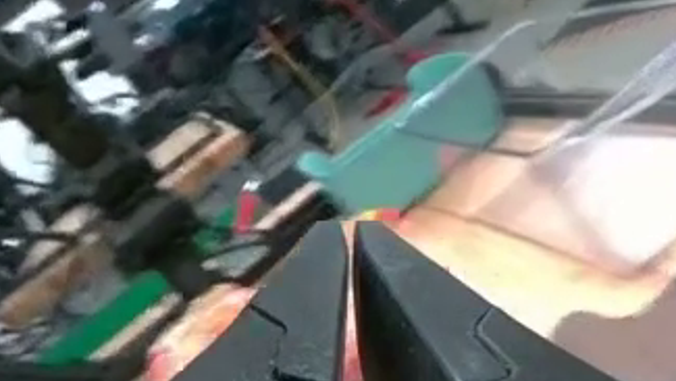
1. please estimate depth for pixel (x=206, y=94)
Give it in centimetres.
469.5
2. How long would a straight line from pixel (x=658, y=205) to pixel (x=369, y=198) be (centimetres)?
27.6
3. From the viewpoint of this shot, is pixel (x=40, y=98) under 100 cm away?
Yes
